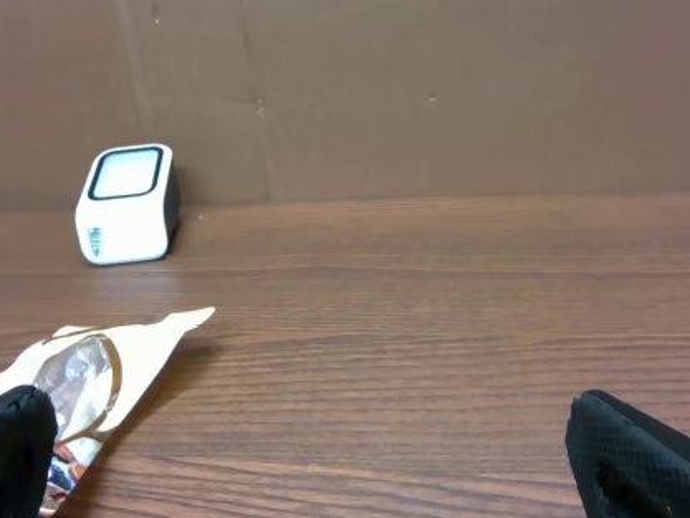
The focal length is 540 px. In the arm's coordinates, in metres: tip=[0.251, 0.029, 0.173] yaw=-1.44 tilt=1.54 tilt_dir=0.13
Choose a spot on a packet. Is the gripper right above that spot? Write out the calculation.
Packet: pixel (93, 366)
Where the gripper would land: below the image
Error right in the image ≈ -0.155 m
Error up in the image ≈ 0.191 m
Image right, in the arm's axes = (cos(yaw), sin(yaw)) = (cos(-1.44), sin(-1.44)) = (0.130, -0.991)
Image up, in the arm's axes = (-sin(yaw), cos(yaw)) = (0.991, 0.130)
Move = error right * image right + error up * image up = -0.155 * (0.130, -0.991) + 0.191 * (0.991, 0.130) = (0.169, 0.178) m
New position = tip + move = (0.251, 0.029) + (0.169, 0.178) = (0.420, 0.207) m
Distance to move = sqrt(0.169^2 + 0.178^2) = 0.245 m
Lined up (within 0.02 m)? 0.245 >= 0.02, so no
